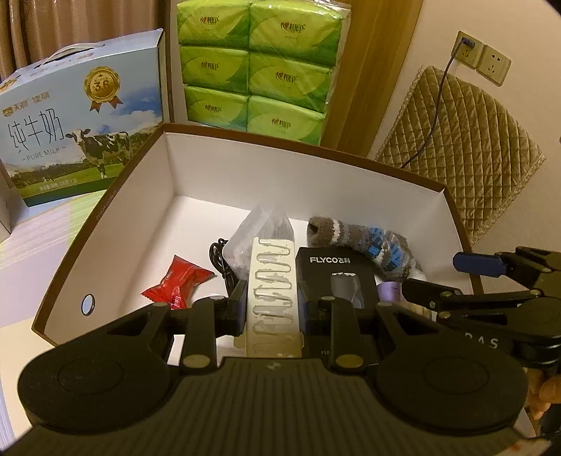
Calculate the distance from the black FLYCO shaver box at <333, 274> to the red foil snack packet at <175, 281>.
a. 93 mm
b. 55 mm
c. 157 mm
c. 157 mm

how far past the red foil snack packet at <175, 281> is the spot at pixel <290, 235>, depth-wise
a. 272 mm
b. 544 mm
c. 68 mm
d. 136 mm
c. 68 mm

Depth estimate for the black FLYCO shaver box at <333, 274>, please.
a. 435 mm
b. 747 mm
c. 253 mm
c. 253 mm

How far does the spot at pixel <290, 235> sit from the spot at pixel <79, 241>?
a. 53 mm
b. 225 mm
c. 463 mm
d. 110 mm
b. 225 mm

Looking at this photo, what's the depth of the spot at pixel <276, 285>?
a. 455 mm
b. 250 mm
c. 137 mm
d. 829 mm
c. 137 mm

Give the depth of the spot at pixel <256, 130> relative to the camera.
a. 108 mm
b. 910 mm
c. 219 mm
d. 447 mm
d. 447 mm

